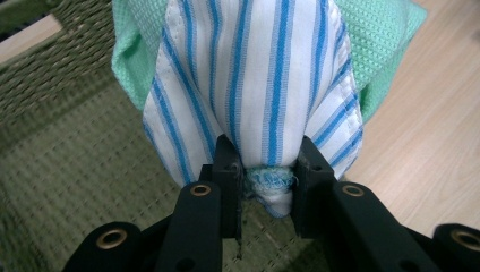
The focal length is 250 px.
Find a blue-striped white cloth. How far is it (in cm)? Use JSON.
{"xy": [254, 82], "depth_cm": 7.7}
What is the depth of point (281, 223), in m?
0.267
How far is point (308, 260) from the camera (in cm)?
25.7
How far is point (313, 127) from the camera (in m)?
0.097
